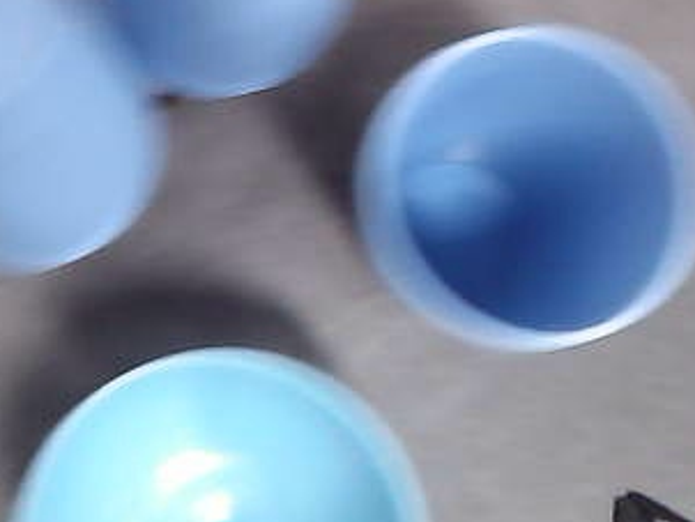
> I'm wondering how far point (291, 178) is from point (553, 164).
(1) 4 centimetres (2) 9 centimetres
(2) 9 centimetres
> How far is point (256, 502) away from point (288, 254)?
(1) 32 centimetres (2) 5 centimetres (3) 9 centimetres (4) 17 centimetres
(3) 9 centimetres
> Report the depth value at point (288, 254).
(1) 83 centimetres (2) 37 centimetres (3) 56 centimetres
(2) 37 centimetres
